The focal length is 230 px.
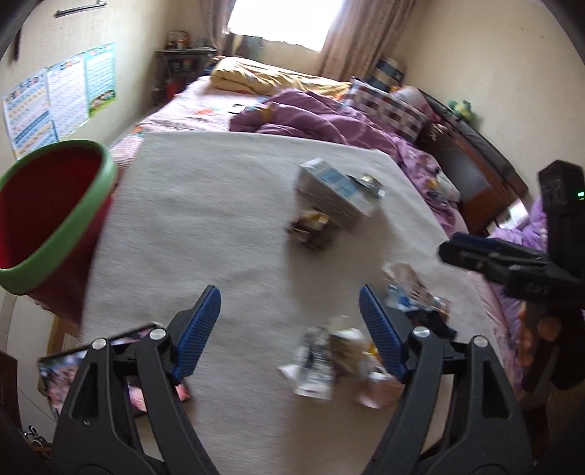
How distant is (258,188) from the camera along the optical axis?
295mm

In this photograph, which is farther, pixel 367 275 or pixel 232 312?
pixel 367 275

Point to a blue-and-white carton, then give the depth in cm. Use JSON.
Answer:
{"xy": [334, 193], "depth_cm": 27.5}

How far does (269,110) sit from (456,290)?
3.220ft

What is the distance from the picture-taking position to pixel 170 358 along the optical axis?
63 millimetres

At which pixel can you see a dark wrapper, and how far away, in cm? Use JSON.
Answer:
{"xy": [309, 230], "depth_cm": 23.1}

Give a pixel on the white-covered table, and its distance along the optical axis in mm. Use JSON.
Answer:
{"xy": [201, 219], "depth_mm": 239}

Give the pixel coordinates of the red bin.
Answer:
(55, 219)

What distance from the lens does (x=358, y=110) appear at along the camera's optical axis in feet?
4.817

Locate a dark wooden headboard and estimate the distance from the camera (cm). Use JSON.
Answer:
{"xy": [471, 171], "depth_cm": 107.8}

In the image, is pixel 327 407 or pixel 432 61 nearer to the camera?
pixel 327 407

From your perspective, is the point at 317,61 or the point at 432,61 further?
the point at 317,61

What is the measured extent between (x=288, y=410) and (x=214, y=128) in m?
1.155

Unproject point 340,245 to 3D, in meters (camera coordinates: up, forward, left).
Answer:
(-0.020, 0.268, -0.061)

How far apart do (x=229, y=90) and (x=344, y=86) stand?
95.8 centimetres

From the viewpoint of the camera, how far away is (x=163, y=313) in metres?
0.164

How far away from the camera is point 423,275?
0.894 ft

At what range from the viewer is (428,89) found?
1.678 meters

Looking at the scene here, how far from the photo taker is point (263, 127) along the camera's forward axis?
2.734 ft

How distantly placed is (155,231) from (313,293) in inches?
7.09

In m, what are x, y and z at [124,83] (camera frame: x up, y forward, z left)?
(1.352, 1.312, 1.544)

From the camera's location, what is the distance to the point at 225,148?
1.107 ft
